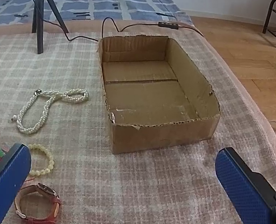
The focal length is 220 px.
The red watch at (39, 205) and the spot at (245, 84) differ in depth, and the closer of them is the red watch at (39, 205).
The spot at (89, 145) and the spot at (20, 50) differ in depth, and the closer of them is the spot at (89, 145).
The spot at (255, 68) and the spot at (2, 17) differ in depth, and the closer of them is the spot at (2, 17).
